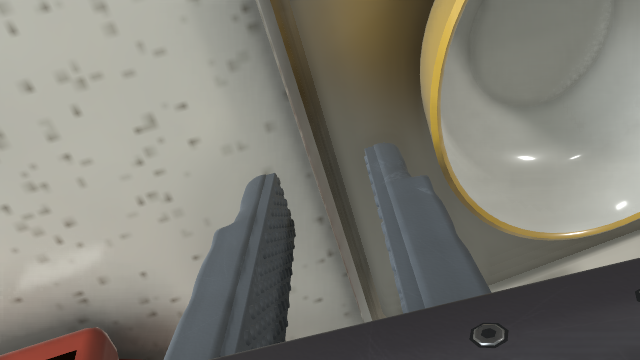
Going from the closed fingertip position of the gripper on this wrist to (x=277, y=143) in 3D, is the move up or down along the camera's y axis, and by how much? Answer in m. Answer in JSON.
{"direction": "up", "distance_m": 0.021}

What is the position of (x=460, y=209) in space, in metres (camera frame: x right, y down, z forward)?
(0.077, 0.016, 0.286)

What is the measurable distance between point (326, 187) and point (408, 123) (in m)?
0.051

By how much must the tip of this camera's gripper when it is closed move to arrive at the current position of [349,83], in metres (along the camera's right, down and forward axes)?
(0.010, -0.047, 0.050)

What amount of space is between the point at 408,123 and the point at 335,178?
4.4 centimetres

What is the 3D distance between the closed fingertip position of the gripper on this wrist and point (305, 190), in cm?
7.5

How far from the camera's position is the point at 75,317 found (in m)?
0.268

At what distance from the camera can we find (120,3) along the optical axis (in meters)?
0.200

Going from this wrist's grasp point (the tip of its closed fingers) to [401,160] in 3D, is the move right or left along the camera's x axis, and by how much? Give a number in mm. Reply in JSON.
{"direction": "right", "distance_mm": 22}

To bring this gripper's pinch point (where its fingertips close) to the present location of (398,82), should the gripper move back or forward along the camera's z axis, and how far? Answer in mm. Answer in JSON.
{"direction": "forward", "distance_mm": 55}

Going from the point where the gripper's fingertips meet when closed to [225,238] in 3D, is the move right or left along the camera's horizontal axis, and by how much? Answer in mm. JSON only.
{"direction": "left", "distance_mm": 29}

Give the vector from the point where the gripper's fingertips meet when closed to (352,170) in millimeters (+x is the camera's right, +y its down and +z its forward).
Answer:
(13, -8, 73)

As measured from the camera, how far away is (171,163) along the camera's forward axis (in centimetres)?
23.7

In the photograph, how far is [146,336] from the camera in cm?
28.4

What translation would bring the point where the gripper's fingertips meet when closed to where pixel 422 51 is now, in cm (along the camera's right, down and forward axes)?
(3.6, -5.2, 1.3)

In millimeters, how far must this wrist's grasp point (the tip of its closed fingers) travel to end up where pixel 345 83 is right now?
69

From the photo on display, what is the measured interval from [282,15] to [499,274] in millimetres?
206

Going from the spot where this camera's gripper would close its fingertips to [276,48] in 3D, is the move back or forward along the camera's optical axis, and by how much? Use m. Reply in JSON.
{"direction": "forward", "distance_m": 0.021}

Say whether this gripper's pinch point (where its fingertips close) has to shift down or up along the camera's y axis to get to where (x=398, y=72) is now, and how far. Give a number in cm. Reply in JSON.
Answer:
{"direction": "up", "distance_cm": 5.3}

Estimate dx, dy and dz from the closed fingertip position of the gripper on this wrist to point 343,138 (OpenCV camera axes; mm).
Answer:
(8, -23, 63)
